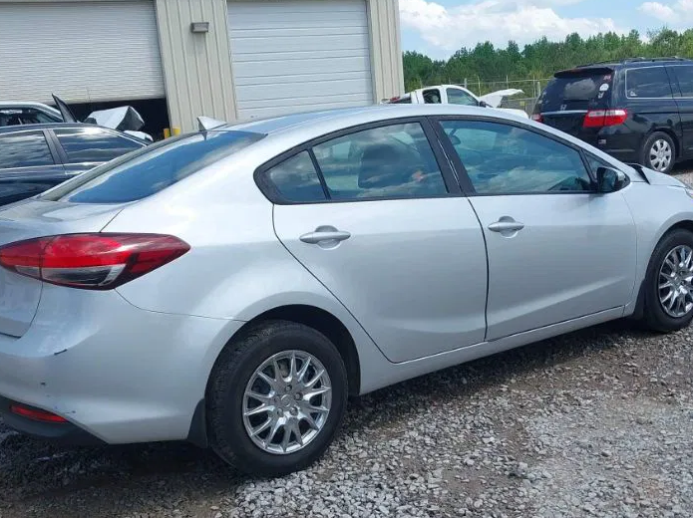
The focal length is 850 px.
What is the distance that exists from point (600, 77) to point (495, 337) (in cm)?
928

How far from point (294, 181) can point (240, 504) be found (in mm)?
1462

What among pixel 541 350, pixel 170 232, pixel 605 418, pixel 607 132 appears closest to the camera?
pixel 170 232

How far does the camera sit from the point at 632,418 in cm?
423

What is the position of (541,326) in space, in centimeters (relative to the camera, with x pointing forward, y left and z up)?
(476, -110, -38)

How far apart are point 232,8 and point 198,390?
17665mm

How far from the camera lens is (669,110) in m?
13.0

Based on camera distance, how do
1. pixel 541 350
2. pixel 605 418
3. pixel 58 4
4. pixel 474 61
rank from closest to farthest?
pixel 605 418 → pixel 541 350 → pixel 58 4 → pixel 474 61

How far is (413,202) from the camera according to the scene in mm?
4224

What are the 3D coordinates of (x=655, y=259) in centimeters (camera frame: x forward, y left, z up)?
(524, -190, 0)

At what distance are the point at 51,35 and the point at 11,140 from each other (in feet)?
34.1

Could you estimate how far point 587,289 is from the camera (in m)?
4.91

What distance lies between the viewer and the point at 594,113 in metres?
12.6

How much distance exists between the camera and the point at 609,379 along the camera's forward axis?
4799 mm

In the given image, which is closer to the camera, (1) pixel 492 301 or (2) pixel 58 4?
(1) pixel 492 301

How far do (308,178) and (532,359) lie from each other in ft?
6.71

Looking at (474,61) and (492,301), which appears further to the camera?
(474,61)

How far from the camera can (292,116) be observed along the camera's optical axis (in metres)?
4.58

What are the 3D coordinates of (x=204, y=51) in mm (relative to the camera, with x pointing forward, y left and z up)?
(19589, 3239, 4751)

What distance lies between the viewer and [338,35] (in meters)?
20.9

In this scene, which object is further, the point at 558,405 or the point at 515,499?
the point at 558,405

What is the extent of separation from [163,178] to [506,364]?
7.90 ft

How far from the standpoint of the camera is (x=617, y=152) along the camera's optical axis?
1269 cm
